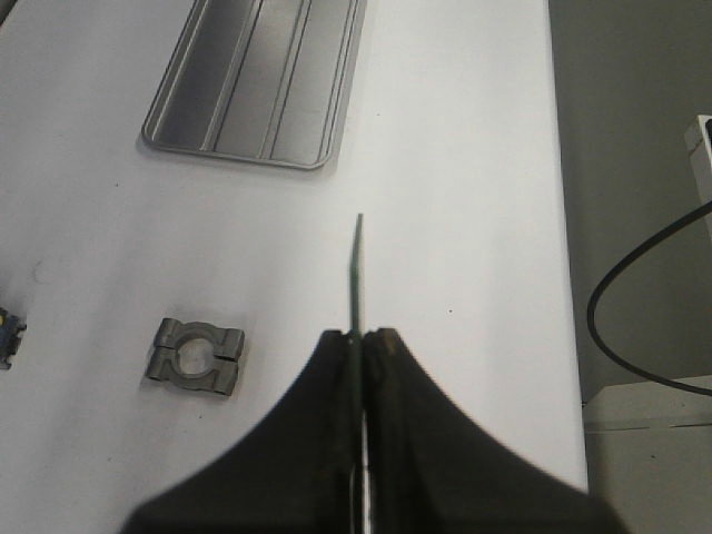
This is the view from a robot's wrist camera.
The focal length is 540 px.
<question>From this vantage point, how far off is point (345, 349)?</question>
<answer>around 11.2 cm</answer>
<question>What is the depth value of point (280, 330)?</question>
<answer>around 35.2 cm</answer>
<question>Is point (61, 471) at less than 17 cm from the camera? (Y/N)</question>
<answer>N</answer>
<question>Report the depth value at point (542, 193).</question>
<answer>around 41.2 cm</answer>
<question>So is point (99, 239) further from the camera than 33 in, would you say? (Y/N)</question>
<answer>N</answer>
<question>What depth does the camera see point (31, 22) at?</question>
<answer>around 47.6 cm</answer>
